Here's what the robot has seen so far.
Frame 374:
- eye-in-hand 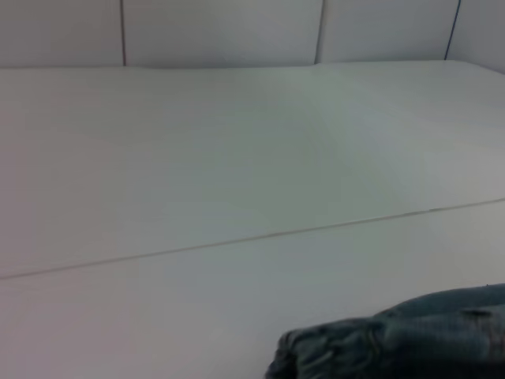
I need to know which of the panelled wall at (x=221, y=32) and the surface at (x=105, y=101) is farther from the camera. The panelled wall at (x=221, y=32).
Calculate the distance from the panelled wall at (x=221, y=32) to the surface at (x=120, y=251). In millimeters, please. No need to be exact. 652mm.
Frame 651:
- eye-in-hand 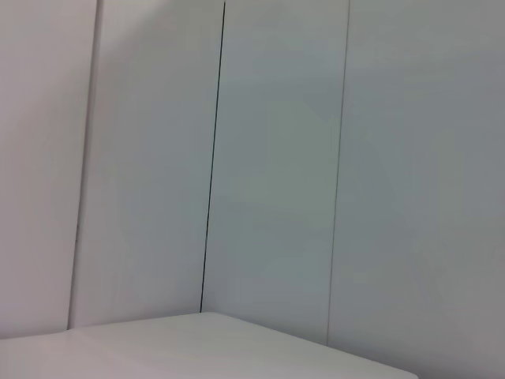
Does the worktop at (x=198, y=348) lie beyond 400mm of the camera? Yes.
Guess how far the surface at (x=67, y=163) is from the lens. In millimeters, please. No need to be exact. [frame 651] 1026mm.
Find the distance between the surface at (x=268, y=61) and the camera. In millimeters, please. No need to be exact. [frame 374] 999mm.
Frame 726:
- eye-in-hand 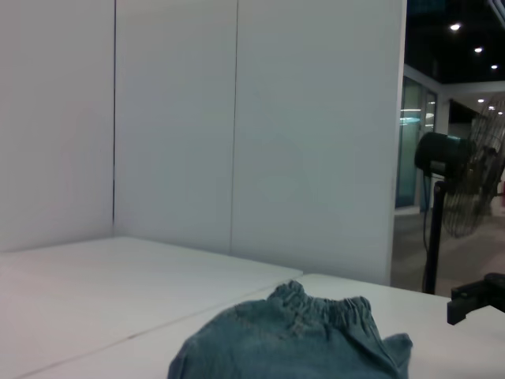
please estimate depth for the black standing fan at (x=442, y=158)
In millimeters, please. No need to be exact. 1772mm.
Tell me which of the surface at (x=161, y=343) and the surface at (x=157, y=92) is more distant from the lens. The surface at (x=157, y=92).
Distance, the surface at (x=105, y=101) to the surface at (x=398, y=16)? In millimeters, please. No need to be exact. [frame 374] 717mm.
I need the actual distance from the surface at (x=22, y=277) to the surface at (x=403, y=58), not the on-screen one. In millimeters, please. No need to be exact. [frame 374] 1040mm.
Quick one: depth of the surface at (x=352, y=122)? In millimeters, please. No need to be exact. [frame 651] 1110mm.
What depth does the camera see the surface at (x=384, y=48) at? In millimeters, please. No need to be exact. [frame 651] 1080mm.
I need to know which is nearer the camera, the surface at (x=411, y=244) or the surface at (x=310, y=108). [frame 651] The surface at (x=411, y=244).
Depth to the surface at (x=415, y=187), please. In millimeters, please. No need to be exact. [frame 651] 995mm.
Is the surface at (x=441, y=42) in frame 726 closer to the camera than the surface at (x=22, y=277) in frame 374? No.
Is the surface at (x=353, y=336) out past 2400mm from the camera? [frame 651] No.
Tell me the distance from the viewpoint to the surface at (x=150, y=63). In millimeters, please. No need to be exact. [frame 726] 1323mm.
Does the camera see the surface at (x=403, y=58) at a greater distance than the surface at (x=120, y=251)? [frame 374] Yes.
